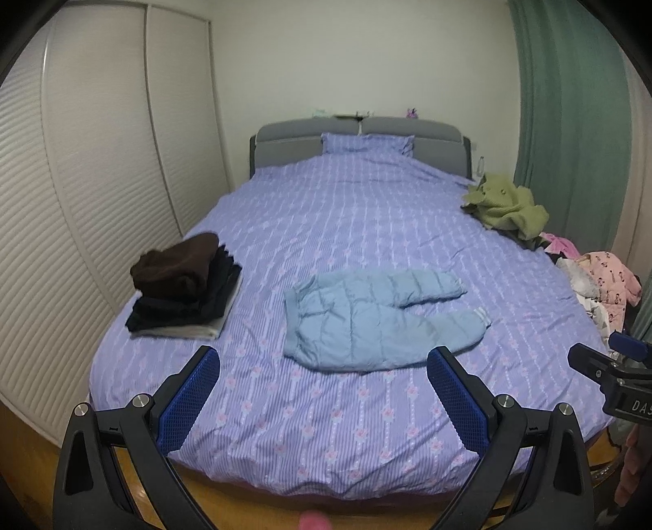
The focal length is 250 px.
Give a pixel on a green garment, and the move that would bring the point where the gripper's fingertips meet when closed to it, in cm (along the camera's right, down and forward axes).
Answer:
[505, 203], offset (88.5, -38.6, 79.7)

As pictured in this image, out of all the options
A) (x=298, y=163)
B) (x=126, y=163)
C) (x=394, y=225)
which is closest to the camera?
(x=394, y=225)

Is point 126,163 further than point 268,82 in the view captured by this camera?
No

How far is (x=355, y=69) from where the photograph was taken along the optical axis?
5.407 feet

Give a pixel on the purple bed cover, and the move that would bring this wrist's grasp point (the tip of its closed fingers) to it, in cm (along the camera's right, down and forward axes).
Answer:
[346, 212], offset (10.9, -31.7, 94.7)

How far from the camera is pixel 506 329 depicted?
0.535 metres

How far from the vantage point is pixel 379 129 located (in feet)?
5.817

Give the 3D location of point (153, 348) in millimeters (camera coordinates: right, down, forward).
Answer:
(-484, 207, 573)

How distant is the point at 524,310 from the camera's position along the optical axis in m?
0.570

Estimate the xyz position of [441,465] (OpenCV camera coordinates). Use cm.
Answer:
(22.7, 36.0, 33.4)

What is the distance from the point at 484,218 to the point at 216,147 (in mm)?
2410

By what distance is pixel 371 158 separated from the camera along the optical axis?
5.192ft

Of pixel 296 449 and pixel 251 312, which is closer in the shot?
pixel 296 449

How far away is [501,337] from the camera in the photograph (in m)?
0.520

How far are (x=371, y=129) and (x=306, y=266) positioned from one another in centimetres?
161.8

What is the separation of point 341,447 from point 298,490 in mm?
136

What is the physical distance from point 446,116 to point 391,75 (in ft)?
2.037

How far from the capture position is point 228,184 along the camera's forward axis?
2.496 metres

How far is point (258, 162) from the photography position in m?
1.967

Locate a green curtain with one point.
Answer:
(571, 102)
